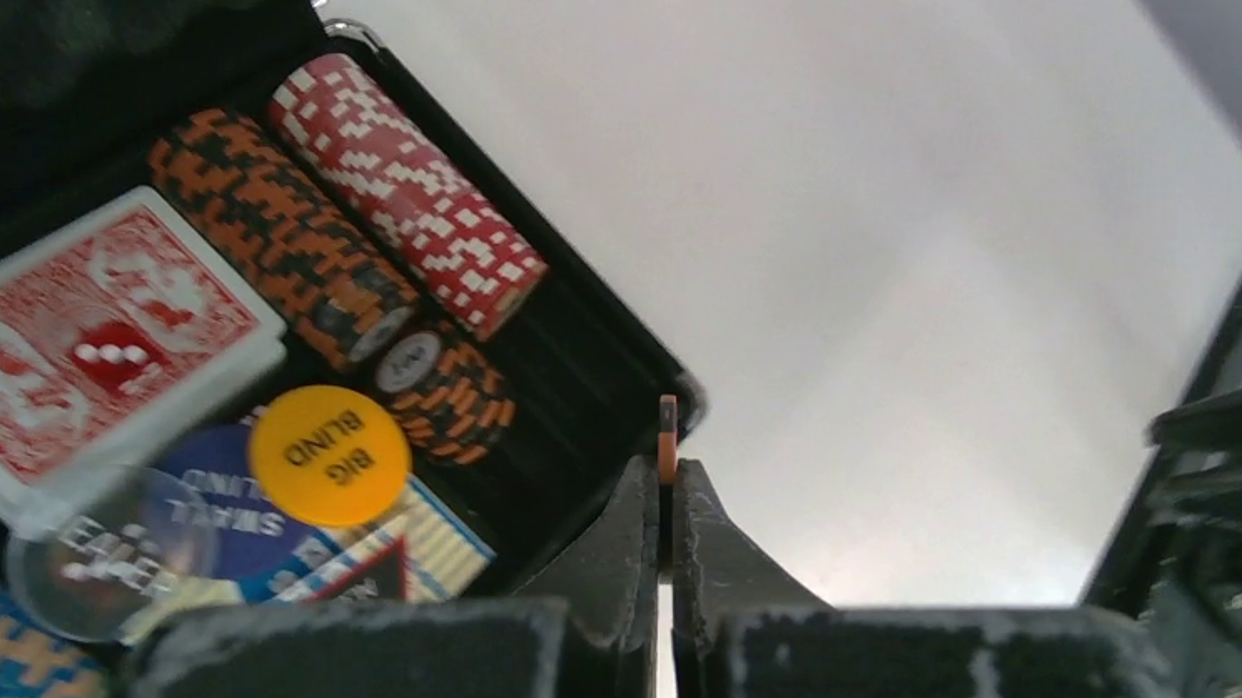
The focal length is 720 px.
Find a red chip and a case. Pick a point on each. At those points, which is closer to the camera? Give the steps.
Red chip: at (336, 117), depth: about 24.7 cm
Case: at (99, 59), depth: about 22.2 cm
Comparison: 22.2 < 24.7
Closer to the camera: case
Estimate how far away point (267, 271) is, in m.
0.23
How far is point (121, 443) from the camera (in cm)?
21.6
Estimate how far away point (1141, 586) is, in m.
0.42
